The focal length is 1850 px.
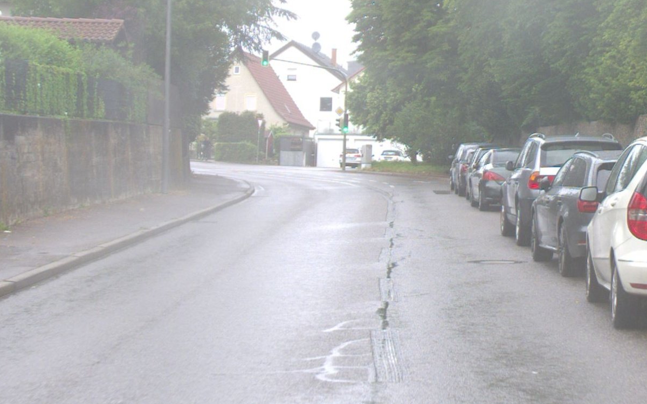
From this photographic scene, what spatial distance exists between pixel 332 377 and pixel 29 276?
807cm

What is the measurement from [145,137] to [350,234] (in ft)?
45.9

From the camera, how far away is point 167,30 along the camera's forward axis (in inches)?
1982

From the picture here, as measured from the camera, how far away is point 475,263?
909 inches

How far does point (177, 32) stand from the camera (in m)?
50.6

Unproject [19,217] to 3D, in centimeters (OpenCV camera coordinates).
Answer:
(-463, 23, 2832)

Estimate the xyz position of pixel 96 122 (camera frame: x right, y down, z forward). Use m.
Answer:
(-4.38, -1.53, 35.76)

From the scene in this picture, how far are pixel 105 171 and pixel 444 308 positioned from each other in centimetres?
2112

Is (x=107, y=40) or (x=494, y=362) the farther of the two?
(x=107, y=40)

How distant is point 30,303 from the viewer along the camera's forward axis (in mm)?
17304

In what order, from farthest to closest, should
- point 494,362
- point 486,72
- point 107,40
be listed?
point 486,72
point 107,40
point 494,362

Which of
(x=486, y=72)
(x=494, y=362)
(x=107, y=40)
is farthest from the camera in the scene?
(x=486, y=72)

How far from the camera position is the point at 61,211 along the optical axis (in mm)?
31785

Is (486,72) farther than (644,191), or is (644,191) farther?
(486,72)

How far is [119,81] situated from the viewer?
128 feet

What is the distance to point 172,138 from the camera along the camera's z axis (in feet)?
157

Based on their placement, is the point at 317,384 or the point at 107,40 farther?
the point at 107,40

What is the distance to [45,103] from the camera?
1228 inches

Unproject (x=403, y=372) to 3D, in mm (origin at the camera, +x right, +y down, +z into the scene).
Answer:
(526, 1123, 12264)

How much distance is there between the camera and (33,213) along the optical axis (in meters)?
29.4

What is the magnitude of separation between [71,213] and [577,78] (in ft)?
102

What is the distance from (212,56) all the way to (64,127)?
2009 cm

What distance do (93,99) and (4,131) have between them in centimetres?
822
